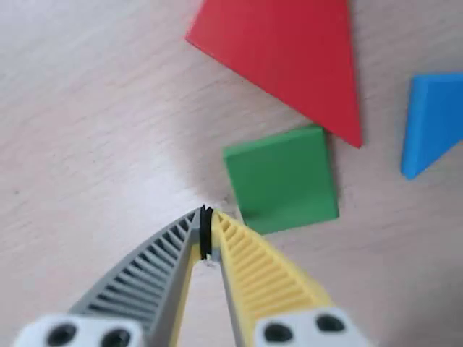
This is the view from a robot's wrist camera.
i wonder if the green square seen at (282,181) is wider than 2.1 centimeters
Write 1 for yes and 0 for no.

1

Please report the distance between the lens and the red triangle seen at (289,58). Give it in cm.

Approximately 10.5 centimeters.

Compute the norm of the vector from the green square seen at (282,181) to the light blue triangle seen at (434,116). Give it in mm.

Close to 54 millimeters.

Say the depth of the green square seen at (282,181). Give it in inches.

Depth: 4.9 inches.

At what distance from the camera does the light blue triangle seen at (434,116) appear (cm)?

I'd say 10.9 centimeters.

